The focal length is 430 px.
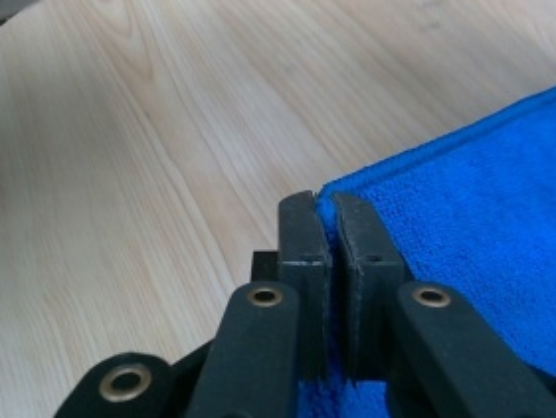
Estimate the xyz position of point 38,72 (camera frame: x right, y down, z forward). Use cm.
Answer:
(-12.9, -7.4, 23.1)

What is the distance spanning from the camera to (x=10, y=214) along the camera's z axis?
0.18 m

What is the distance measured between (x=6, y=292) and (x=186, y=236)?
70mm

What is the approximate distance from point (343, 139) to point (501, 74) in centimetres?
11.0

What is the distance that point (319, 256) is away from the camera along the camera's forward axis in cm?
8.0

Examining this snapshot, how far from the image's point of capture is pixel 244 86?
0.23 m

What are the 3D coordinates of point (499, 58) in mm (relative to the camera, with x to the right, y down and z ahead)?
(132, -90, 251)

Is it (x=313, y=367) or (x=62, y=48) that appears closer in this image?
(x=313, y=367)

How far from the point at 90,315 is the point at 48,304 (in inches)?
0.67

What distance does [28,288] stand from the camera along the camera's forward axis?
166mm

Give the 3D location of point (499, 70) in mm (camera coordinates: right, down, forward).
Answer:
(129, -80, 245)

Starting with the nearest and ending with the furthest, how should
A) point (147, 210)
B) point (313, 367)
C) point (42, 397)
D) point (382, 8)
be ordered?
point (313, 367), point (42, 397), point (147, 210), point (382, 8)

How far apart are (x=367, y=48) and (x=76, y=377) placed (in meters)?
0.22

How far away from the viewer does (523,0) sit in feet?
0.93

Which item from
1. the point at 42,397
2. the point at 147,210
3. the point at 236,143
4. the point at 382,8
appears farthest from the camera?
the point at 382,8

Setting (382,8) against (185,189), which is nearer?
(185,189)

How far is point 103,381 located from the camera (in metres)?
0.06

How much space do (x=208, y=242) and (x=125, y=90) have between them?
0.339 feet

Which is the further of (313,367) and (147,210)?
(147,210)

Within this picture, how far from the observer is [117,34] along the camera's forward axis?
0.25 m

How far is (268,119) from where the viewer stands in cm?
21.7

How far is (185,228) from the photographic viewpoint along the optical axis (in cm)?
18.2

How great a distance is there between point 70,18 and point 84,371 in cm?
21.0
